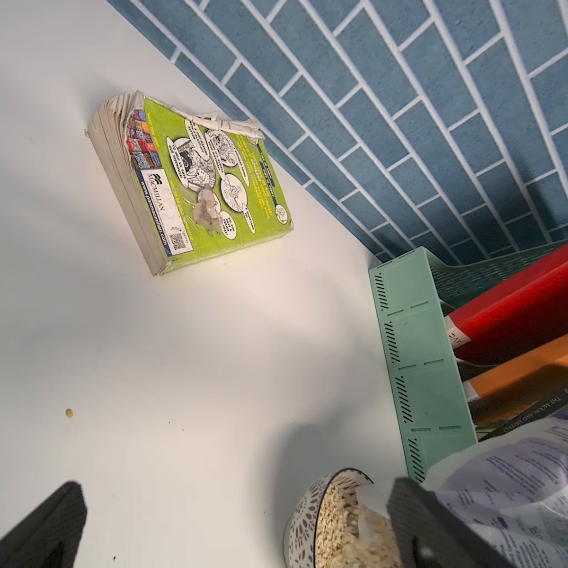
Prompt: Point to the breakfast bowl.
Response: (300,522)

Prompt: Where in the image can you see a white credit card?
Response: I can't tell, because I don't see any white credit card.

